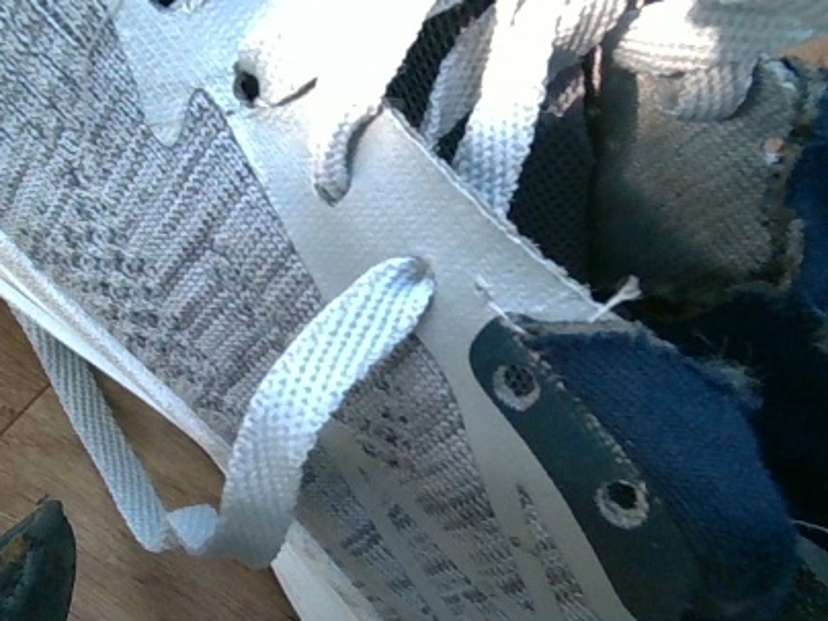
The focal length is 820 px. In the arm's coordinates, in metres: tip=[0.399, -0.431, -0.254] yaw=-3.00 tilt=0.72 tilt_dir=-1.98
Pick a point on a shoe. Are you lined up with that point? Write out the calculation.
Shoe: at (83, 126)
Going straight down, the gripper lands at: (397, 530)
Gap right in the image ≈ -0.039 m
Gap up in the image ≈ 0.048 m
Image right, in the arm's axes = (cos(yaw), sin(yaw)) = (cos(-3.00), sin(-3.00)) = (-0.990, -0.141)
Image up, in the arm's axes = (-sin(yaw), cos(yaw)) = (0.141, -0.990)
Move = gap right × image right + gap up × image up = -0.039 × (-0.990, -0.141) + 0.048 × (0.141, -0.990) = (0.045, -0.042) m
Target = tip + move = (0.399, -0.431) + (0.045, -0.042) = (0.444, -0.473) m
Distance to move = √(0.045² + (-0.042)²) = 0.062 m
Lined up (within 0.02 m)? 0.062 ≥ 0.02, so no
